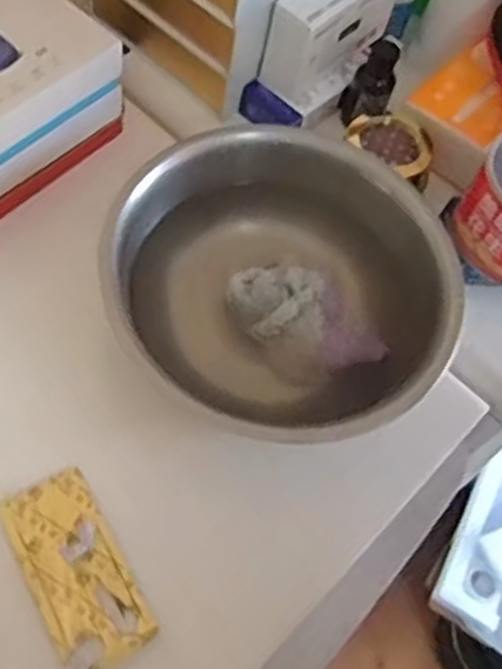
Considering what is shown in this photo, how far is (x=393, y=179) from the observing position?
495 millimetres

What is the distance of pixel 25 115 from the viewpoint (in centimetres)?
45.9

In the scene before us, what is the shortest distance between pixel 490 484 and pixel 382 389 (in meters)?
0.825

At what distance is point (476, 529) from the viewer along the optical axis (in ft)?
4.016

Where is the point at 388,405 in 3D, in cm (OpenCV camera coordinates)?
(7.1, 3.4, 44.1)

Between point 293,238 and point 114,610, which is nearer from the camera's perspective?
point 114,610

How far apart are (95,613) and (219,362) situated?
15.5cm

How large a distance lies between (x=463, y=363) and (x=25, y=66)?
348 mm

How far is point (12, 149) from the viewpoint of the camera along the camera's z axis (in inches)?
18.20

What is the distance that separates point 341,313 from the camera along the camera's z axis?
504 mm

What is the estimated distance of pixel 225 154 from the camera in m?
0.504

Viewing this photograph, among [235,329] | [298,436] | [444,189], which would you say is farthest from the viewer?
[444,189]

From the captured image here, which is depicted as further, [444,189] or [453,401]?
[444,189]

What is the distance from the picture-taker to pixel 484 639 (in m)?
1.196

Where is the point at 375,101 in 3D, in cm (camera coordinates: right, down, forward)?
(9.3, -17.5, 57.7)

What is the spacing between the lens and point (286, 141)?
1.662 ft

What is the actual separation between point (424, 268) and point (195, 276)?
0.141m

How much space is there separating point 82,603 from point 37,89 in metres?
0.299

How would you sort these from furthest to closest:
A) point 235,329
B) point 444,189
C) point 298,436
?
point 444,189 > point 235,329 > point 298,436

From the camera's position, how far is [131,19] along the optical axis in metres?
0.603

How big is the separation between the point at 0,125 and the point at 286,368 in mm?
232

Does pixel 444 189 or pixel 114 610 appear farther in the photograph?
pixel 444 189

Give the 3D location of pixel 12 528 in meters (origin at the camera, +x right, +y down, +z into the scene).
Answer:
(-0.134, 0.106, 0.444)
